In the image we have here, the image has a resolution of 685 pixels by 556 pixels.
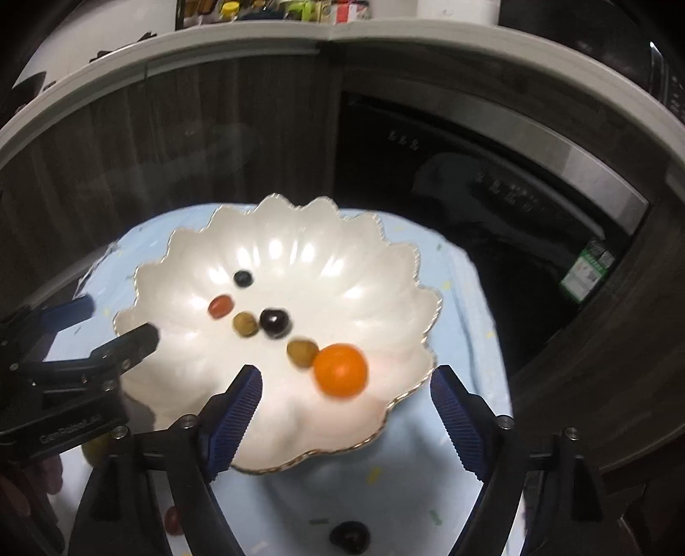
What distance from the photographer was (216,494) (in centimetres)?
14.6

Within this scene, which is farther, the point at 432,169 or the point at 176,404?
the point at 432,169

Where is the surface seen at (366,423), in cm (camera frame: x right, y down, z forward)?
(1.4, 7.9, 15.0)

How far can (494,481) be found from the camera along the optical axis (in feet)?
0.15

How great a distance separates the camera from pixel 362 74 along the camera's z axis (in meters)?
0.38

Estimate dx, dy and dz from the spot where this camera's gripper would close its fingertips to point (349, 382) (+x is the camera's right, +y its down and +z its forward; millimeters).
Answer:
(3, 28, 61)

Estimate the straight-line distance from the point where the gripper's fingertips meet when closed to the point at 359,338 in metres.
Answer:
0.12

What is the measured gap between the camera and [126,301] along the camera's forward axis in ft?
0.84

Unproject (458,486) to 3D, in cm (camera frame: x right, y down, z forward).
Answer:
(9.4, 15.5, 15.9)

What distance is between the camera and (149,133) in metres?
0.32

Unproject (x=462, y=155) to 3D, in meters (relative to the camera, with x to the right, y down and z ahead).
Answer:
(0.177, -0.210, 0.325)

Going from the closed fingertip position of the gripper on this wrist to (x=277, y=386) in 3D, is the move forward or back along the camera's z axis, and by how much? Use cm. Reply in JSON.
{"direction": "forward", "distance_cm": 8.2}

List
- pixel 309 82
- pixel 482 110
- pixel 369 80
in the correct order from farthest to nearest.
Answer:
pixel 309 82 > pixel 369 80 > pixel 482 110

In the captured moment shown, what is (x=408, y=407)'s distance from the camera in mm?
209

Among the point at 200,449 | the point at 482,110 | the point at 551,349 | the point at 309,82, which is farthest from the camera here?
the point at 309,82

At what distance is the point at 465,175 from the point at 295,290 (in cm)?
30.0

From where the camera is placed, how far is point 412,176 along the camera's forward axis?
0.43 m

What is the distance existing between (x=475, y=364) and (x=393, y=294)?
111 mm

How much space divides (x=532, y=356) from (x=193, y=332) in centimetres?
48.4

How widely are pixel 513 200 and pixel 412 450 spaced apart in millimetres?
331

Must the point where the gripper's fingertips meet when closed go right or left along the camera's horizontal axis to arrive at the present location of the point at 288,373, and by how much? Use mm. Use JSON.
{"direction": "left", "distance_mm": 49}

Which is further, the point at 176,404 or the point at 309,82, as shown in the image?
the point at 309,82

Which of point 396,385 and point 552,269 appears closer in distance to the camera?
point 396,385

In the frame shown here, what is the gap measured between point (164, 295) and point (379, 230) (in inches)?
9.31

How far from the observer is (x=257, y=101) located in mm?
410

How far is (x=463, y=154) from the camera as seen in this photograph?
0.32 m

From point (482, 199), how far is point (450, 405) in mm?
349
